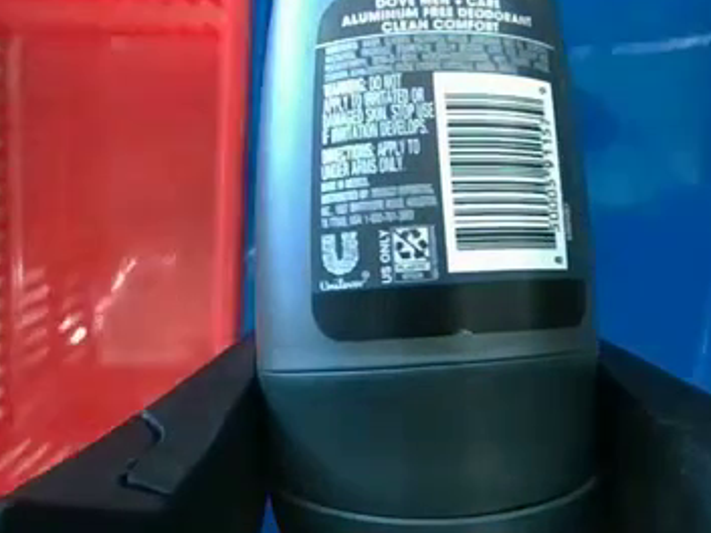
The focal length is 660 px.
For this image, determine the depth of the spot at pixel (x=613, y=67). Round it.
0.17 meters
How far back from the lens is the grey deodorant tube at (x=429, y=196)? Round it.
0.08 meters
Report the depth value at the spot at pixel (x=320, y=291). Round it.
0.08 meters
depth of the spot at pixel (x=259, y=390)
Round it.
0.09 meters
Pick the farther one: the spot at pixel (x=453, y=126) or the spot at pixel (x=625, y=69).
the spot at pixel (x=625, y=69)
